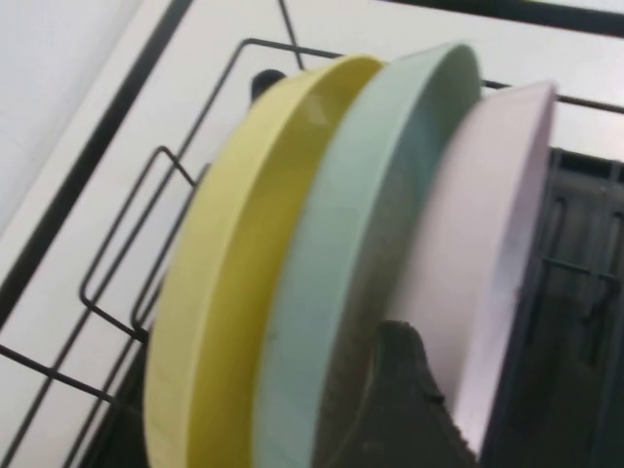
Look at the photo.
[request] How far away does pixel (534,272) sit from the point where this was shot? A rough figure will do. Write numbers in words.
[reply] Twelve inches
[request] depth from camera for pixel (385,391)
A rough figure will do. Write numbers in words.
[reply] Three inches
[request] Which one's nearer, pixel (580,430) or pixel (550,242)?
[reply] Pixel (580,430)
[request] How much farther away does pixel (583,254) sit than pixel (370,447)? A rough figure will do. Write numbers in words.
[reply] Nine inches
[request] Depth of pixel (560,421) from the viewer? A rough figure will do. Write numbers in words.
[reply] Eleven inches
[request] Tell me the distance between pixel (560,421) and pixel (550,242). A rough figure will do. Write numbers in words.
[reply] Four inches
